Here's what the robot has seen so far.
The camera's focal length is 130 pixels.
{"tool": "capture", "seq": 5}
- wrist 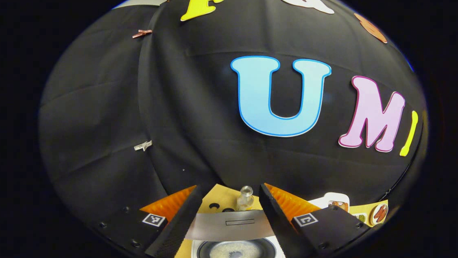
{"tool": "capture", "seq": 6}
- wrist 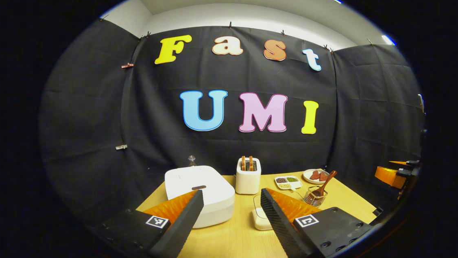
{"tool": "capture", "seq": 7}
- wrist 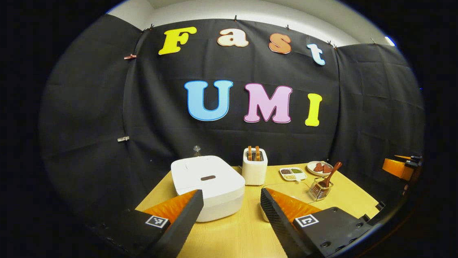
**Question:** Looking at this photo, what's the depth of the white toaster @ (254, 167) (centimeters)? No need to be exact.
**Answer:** 58 centimeters

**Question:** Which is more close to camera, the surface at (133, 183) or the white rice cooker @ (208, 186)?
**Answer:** The white rice cooker @ (208, 186)

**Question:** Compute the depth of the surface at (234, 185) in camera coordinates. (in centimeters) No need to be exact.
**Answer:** 37 centimeters

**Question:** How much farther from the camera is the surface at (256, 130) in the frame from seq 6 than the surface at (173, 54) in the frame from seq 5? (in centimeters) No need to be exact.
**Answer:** 43 centimeters

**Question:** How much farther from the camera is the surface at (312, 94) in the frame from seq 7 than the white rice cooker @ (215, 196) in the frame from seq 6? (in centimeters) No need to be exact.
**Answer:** 44 centimeters

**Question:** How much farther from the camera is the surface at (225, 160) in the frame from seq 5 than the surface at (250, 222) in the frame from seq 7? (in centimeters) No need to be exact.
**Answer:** 16 centimeters

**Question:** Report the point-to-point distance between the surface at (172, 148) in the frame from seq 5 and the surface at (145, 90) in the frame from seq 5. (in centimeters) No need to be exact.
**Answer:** 36 centimeters

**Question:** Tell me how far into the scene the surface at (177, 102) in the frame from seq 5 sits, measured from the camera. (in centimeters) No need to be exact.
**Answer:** 51 centimeters

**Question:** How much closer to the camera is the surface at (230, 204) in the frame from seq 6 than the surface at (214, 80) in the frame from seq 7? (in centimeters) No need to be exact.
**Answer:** 46 centimeters

